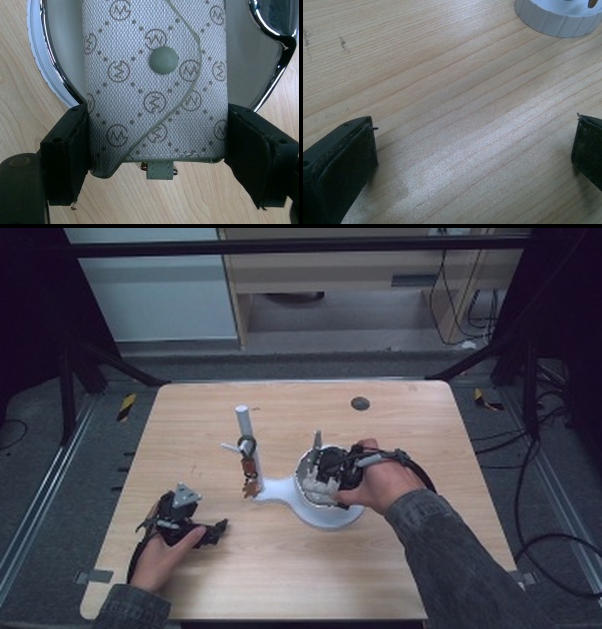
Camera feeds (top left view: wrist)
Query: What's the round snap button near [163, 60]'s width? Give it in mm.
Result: 11
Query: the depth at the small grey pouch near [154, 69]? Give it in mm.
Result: 81
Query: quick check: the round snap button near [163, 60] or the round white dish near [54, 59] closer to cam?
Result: round snap button
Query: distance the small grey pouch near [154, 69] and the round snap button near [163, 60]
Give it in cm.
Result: 0.5
